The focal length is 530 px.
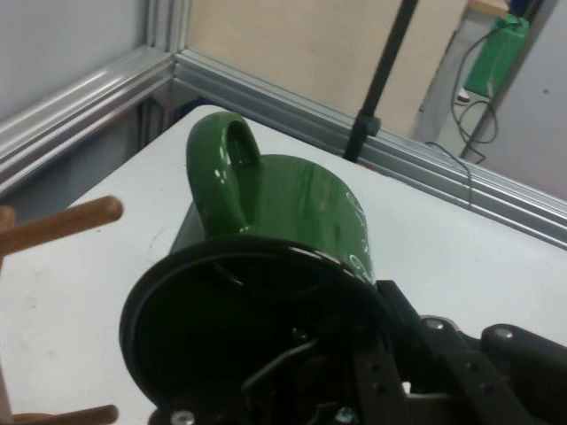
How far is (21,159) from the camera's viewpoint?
27.79 inches

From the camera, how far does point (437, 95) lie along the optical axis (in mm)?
1071

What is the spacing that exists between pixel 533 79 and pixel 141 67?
73.9cm

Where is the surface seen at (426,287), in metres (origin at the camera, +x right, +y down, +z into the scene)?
(0.171, 0.091, 0.646)

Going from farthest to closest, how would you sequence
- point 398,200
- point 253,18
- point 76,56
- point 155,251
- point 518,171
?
point 518,171, point 253,18, point 76,56, point 398,200, point 155,251

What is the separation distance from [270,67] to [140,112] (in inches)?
11.69

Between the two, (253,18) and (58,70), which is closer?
(58,70)

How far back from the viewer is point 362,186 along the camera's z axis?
77.7cm

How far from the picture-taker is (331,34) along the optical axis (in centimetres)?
98.5

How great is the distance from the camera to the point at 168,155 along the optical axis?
2.399 ft

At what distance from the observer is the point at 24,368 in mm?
458

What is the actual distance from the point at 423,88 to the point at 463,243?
37.9cm

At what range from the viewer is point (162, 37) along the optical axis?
1026mm

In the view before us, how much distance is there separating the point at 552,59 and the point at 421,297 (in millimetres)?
637

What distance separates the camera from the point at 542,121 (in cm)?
107.0

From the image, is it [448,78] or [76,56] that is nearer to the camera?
[76,56]

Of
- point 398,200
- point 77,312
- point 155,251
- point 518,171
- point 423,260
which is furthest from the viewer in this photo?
point 518,171

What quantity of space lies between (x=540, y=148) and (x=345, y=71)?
0.436 m

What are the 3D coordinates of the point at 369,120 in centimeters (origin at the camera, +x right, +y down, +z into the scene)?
(13.2, -14.1, 82.8)

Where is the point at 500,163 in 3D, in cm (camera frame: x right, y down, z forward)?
(45.6, -10.2, 113.6)

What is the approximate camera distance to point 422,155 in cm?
97.8

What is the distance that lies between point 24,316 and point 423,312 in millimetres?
413

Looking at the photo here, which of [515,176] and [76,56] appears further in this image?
[515,176]
